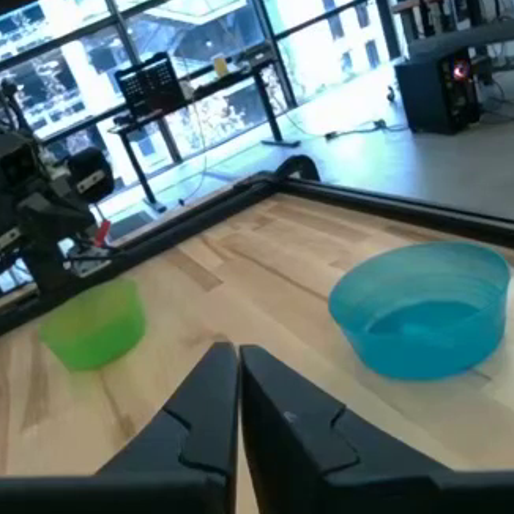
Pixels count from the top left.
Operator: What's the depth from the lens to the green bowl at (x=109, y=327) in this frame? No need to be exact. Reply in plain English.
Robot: Roughly 523 mm from the viewpoint.
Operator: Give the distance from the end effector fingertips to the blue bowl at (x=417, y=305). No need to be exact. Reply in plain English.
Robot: 334 mm in a straight line.
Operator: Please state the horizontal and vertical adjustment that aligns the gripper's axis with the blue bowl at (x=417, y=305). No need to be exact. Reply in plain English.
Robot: Move 158 mm to the right and 103 mm down.
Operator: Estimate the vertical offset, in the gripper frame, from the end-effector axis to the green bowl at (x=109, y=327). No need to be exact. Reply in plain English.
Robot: It's 171 mm down in the gripper's frame.
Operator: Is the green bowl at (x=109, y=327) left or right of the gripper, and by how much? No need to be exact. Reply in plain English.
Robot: Should be 105 mm to the left.
